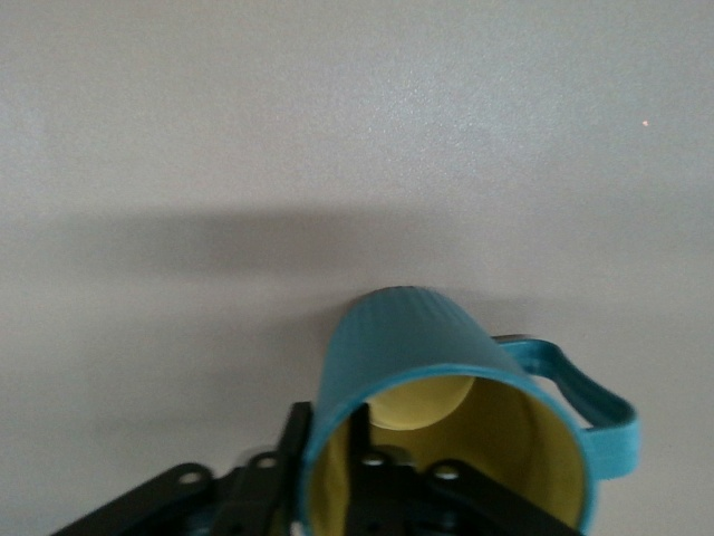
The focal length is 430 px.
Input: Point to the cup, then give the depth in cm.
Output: (x=423, y=357), 12.8 centimeters
